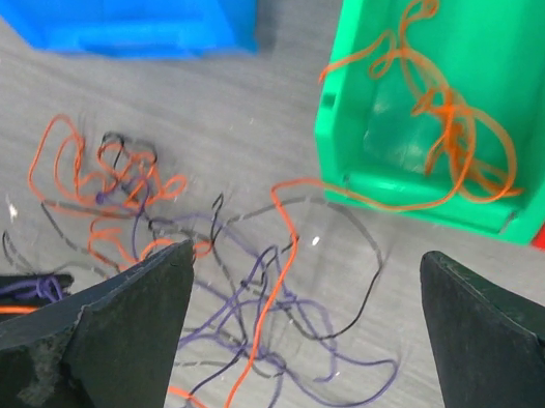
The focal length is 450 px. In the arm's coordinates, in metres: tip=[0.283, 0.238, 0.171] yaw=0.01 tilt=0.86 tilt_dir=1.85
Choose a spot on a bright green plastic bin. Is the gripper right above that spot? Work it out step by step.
Bright green plastic bin: pixel (516, 37)
Where the gripper would land: (380, 216)
Error right in the image ≈ 0.081 m
Error up in the image ≈ 0.110 m
Image right, in the arm's axes = (cos(yaw), sin(yaw)) = (cos(0.01), sin(0.01)) = (1.000, 0.010)
Image up, in the arm's axes = (-sin(yaw), cos(yaw)) = (-0.010, 1.000)
Move = error right · image right + error up · image up = 0.081 · (1.000, 0.010) + 0.110 · (-0.010, 1.000) = (0.080, 0.111) m
New position = tip + move = (0.283, 0.238) + (0.080, 0.111) = (0.363, 0.349) m
Distance to move = √(0.080² + 0.111²) = 0.137 m
Lined up (within 0.02 m)? 0.137 ≥ 0.02, so no
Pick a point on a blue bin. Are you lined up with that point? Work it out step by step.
Blue bin: pixel (117, 6)
Where the gripper would land: (380, 216)
Error right in the image ≈ -0.199 m
Error up in the image ≈ 0.155 m
Image right, in the arm's axes = (cos(yaw), sin(yaw)) = (cos(0.01), sin(0.01)) = (1.000, 0.010)
Image up, in the arm's axes = (-sin(yaw), cos(yaw)) = (-0.010, 1.000)
Move = error right · image right + error up · image up = -0.199 · (1.000, 0.010) + 0.155 · (-0.010, 1.000) = (-0.201, 0.153) m
New position = tip + move = (0.283, 0.238) + (-0.201, 0.153) = (0.082, 0.391) m
Distance to move = √((-0.201)² + 0.153²) = 0.253 m
Lined up (within 0.02 m)? 0.253 ≥ 0.02, so no
